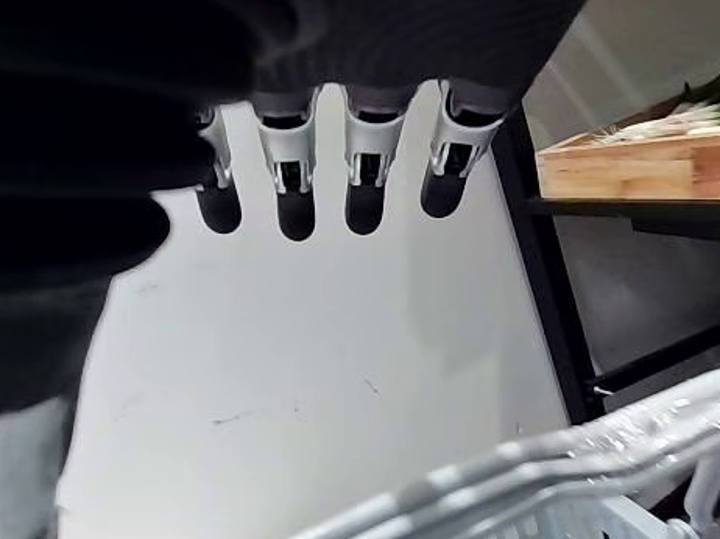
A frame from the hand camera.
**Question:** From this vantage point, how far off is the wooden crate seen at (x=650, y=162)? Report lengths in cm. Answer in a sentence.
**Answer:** Seen from the camera, the wooden crate seen at (x=650, y=162) lies at a depth of 52.9 centimetres.

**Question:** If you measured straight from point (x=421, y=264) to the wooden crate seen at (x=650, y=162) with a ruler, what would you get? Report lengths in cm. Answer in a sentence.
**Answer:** A string stretched from point (x=421, y=264) to the wooden crate seen at (x=650, y=162) would measure 25.6 centimetres.

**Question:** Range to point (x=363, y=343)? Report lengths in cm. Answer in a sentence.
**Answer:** From the viewpoint of this photo, point (x=363, y=343) is 59.5 centimetres away.

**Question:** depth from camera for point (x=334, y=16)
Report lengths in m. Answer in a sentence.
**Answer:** The camera sees point (x=334, y=16) at a depth of 0.065 metres.

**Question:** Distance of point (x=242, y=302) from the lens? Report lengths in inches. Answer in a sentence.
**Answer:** The depth of point (x=242, y=302) is 20.7 inches.

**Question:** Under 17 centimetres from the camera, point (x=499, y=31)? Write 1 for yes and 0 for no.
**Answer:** 1

